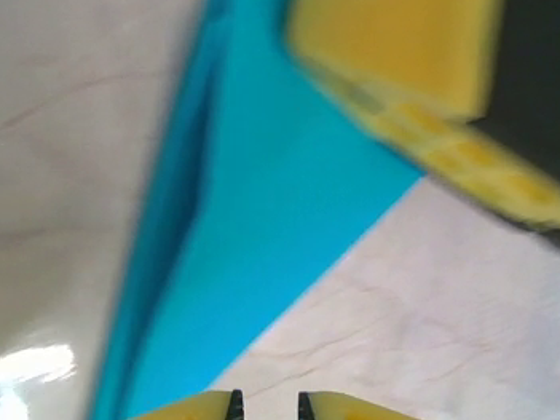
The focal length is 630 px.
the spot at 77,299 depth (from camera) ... 10.5 cm
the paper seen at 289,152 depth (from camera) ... 12.9 cm
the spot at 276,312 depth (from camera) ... 14.1 cm
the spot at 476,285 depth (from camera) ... 20.9 cm
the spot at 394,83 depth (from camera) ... 10.0 cm
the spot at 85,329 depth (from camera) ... 10.7 cm
